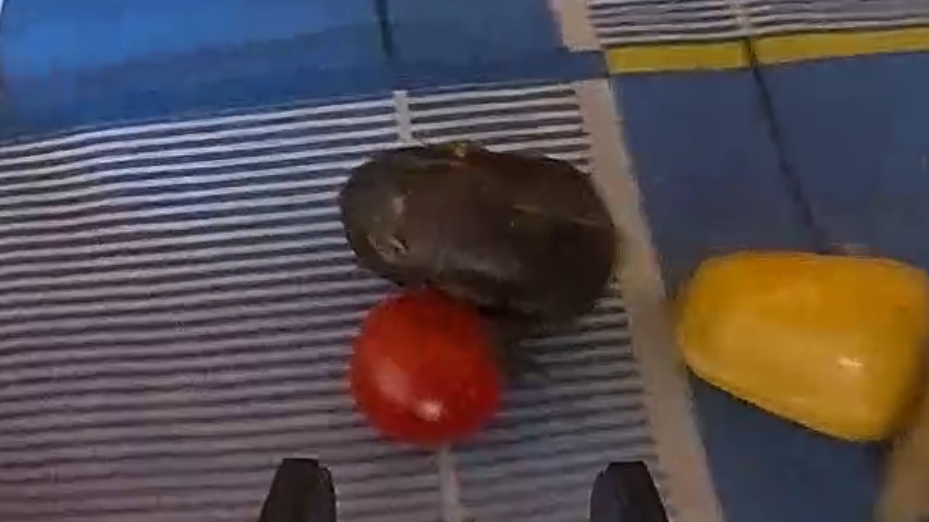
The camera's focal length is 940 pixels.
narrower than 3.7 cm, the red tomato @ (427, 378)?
yes
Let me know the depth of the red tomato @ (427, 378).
Measured from the camera, the red tomato @ (427, 378) is 14.2 cm away.
